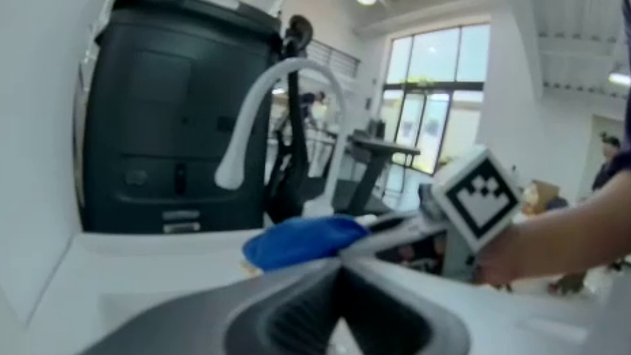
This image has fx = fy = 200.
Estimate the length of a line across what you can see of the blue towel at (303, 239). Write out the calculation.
Real size ≈ 13.1 cm
Endpoints: (244, 254), (362, 225)
Apparent size = √((362 − 244)² + (254 − 225)²) = 122 px
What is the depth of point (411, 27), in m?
5.382
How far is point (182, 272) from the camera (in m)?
0.256
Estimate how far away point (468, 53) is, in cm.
441.2
